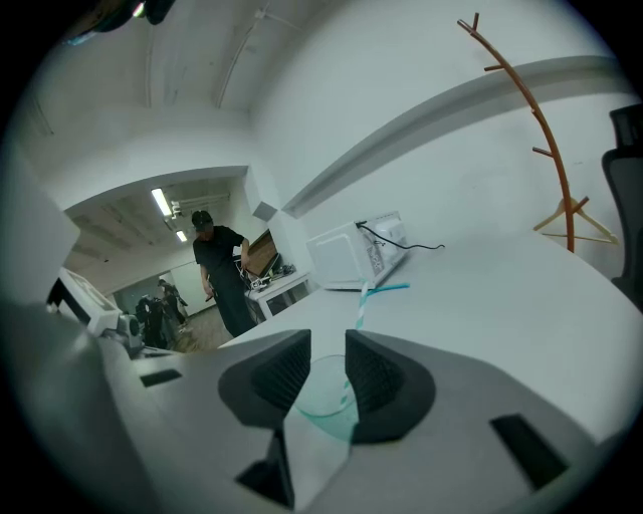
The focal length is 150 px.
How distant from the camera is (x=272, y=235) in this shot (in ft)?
6.07

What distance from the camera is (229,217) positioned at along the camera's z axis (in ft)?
11.38

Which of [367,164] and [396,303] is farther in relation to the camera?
[367,164]

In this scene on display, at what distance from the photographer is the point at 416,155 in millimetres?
702

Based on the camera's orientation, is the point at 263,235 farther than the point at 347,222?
Yes

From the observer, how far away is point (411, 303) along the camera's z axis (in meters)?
0.36

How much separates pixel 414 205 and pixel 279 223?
1.33 meters

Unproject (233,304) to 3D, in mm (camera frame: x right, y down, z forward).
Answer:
(-923, 501, 1342)

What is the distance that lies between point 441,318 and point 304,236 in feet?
5.08

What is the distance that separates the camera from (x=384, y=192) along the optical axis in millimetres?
921

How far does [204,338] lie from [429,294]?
3722 millimetres

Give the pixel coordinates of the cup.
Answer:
[325,397]

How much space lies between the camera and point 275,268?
175.1cm

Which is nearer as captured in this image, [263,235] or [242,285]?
[242,285]

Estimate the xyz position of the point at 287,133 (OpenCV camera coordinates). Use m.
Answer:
(-0.346, -1.119, 1.146)

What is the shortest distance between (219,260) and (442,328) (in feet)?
5.39

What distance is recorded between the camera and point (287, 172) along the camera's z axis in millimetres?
1320

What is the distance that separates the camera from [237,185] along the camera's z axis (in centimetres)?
254.4
